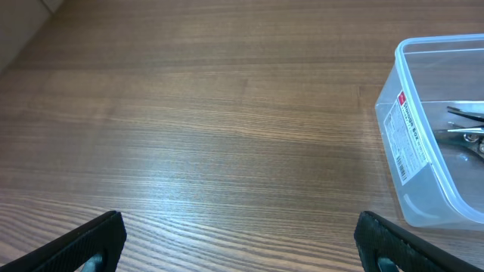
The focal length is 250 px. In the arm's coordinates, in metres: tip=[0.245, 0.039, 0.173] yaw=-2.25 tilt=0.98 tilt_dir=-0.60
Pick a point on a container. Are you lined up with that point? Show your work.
Container: at (435, 78)
Where the gripper would land if lowered straight down: (262, 257)
Error right in the image ≈ 0.216 m
Error up in the image ≈ 0.189 m
Image right, in the arm's axes = (cos(yaw), sin(yaw)) = (cos(-2.25), sin(-2.25)) = (-0.628, -0.778)
Image up, in the arm's axes = (-sin(yaw), cos(yaw)) = (0.778, -0.628)
Move = error right × image right + error up × image up = 0.216 × (-0.628, -0.778) + 0.189 × (0.778, -0.628) = (0.011, -0.287) m
New position = tip + move = (0.245, 0.039) + (0.011, -0.287) = (0.256, -0.248) m
Distance to move = √(0.011² + (-0.287)²) = 0.287 m
Lined up (within 0.02 m)? 0.287 ≥ 0.02, so no
